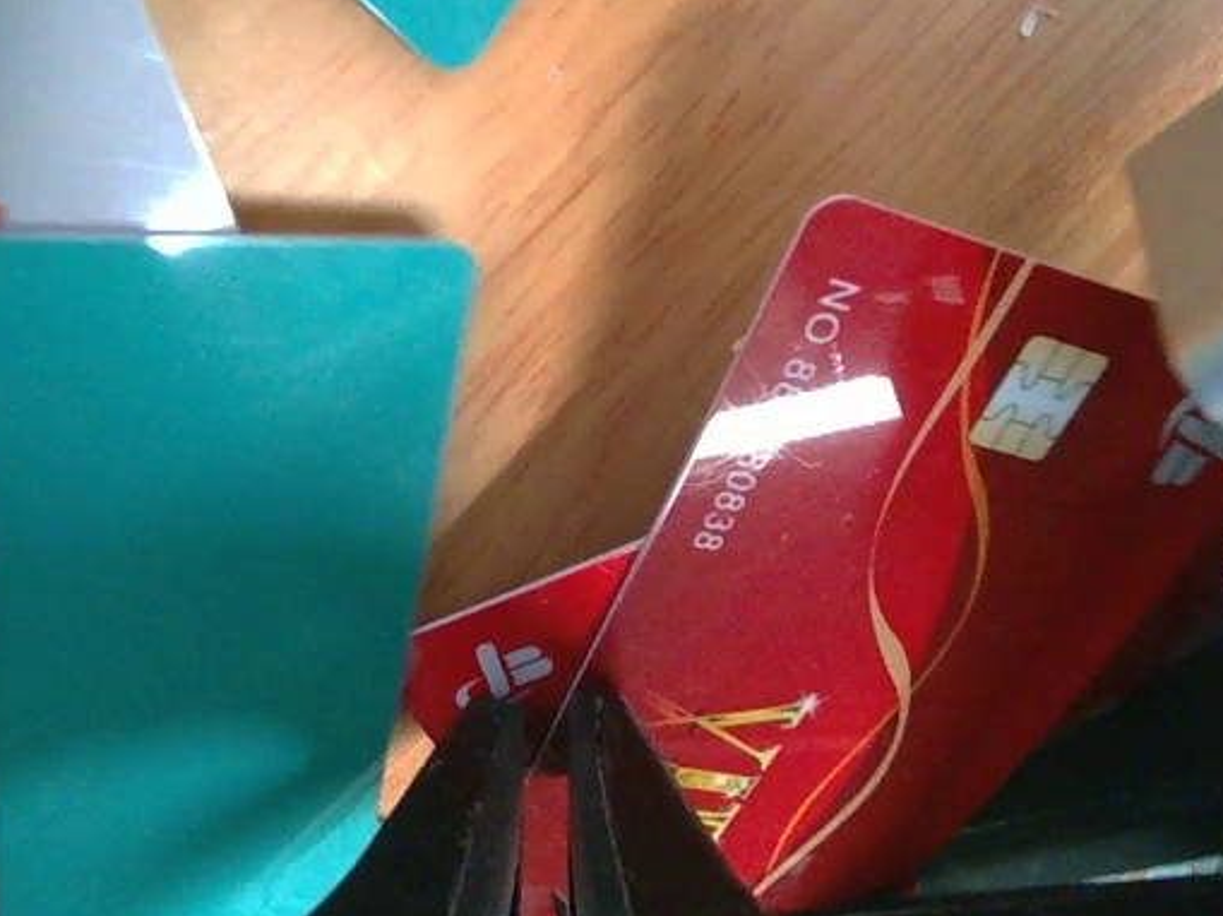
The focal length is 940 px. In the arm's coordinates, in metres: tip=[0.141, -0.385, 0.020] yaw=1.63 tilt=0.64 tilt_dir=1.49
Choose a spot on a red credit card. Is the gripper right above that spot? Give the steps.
Red credit card: pixel (950, 482)
Where the gripper would land: (540, 739)
Offset right in the picture ≈ 0.038 m
Offset up in the picture ≈ 0.027 m
Picture right, in the arm's axes = (cos(yaw), sin(yaw)) = (cos(1.63), sin(1.63)) = (-0.059, 0.998)
Picture up, in the arm's axes = (-sin(yaw), cos(yaw)) = (-0.998, -0.059)
Move = offset right × picture right + offset up × picture up = 0.038 × (-0.059, 0.998) + 0.027 × (-0.998, -0.059) = (-0.029, 0.036) m
Goal = tip + move = (0.141, -0.385) + (-0.029, 0.036) = (0.112, -0.349) m
Length of the move = √((-0.029)² + 0.036²) = 0.046 m
Lined up (within 0.02 m)? 0.046 ≥ 0.02, so no
